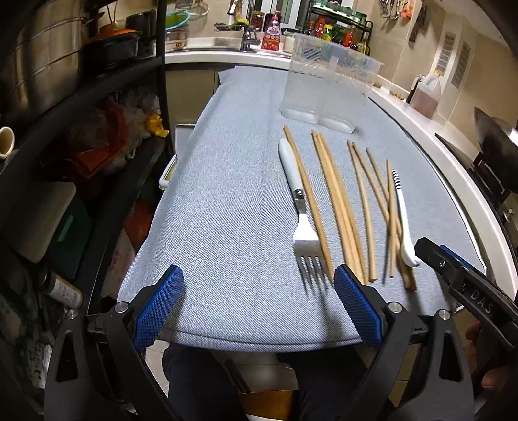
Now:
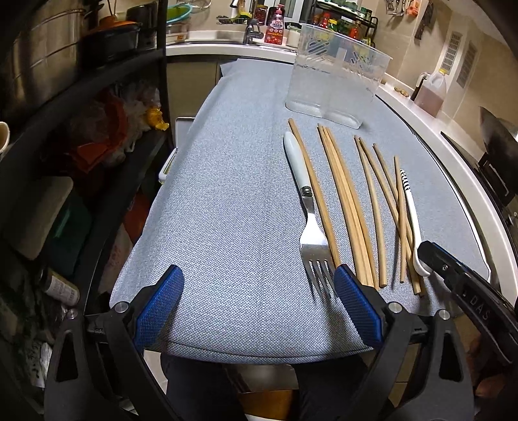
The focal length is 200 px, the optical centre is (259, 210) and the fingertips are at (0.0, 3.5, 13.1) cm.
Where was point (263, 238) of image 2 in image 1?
[259, 236]
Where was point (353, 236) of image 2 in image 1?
[343, 234]
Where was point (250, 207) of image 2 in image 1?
[246, 208]
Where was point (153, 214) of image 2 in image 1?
[158, 217]
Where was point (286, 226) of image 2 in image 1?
[280, 226]
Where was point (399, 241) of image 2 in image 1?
[389, 239]
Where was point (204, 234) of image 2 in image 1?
[205, 233]
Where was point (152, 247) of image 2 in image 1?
[157, 246]
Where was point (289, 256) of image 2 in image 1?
[283, 253]
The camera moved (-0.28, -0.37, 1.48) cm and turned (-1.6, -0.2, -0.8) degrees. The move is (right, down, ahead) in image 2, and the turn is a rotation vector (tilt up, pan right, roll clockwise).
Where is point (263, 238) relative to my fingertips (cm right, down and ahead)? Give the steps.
Match in image 1: (259, 236)
Lens distortion: small
Corrected for the turn = (259, 236) rotated by (1.6, 0.2, 0.8) degrees = (259, 230)
Parallax in y = 230 - 238 = -8 px, too small to triangulate
Estimated depth ≈ 14.3 cm
Right of the camera = (x - centre x) × depth / focal length = (263 - 259) × 14.3 / 200 = 0.3 cm
Down from the camera = (y - centre y) × depth / focal length = (238 - 210) × 14.3 / 200 = 2.0 cm
From the fingertips = (right, down, depth) - fingertips = (0.3, 2.0, 14.3) - (0.0, 3.5, 13.1) = (0.3, -1.5, 1.2) cm
Would the fingertips close on that exact spot? no
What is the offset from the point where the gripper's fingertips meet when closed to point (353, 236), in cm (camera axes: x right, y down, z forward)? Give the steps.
Match in image 1: (343, 234)
Lens distortion: too large to triangulate
Estimated depth ≈ 15.3 cm
Right of the camera ≈ 7.9 cm
Down from the camera ≈ 2.1 cm
From the fingertips = (right, down, depth) - fingertips = (7.9, 2.1, 15.3) - (0.0, 3.5, 13.1) = (7.9, -1.4, 2.2) cm
Would the fingertips close on that exact spot? no
